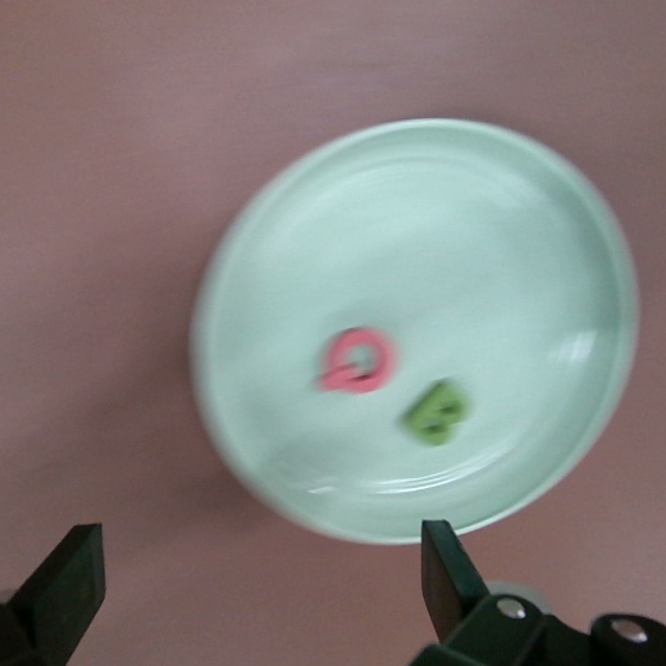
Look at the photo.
How far forward along the gripper's axis does the green letter near column 434, row 412 sit relative to the gripper's fingertips? Answer: 0.107 m
How far forward along the gripper's axis does the pink letter near column 356, row 362 sit relative to the gripper's fingertips? Answer: 0.102 m
what correction lines the end effector up with the green letter near column 434, row 412? horizontal and vertical Answer: right: 0.080 m, then up: 0.009 m
The pink letter near column 356, row 362 is the target. How far do I shift sideways and vertically to align? Answer: right: 0.040 m, then up: 0.035 m
